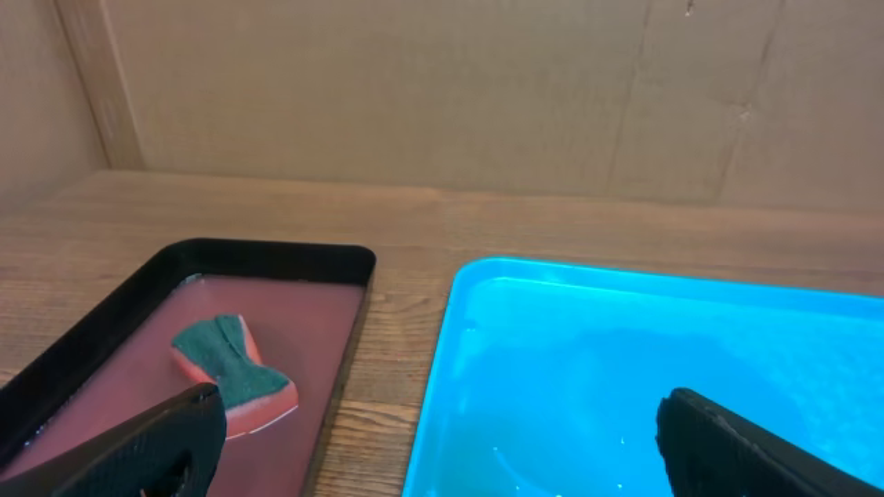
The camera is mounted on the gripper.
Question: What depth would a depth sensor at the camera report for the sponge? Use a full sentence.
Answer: In this image, the depth of the sponge is roughly 29.3 cm.

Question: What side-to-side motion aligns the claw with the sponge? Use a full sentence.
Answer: The TCP must translate sideways to align with the sponge, by 14.9 cm to the left.

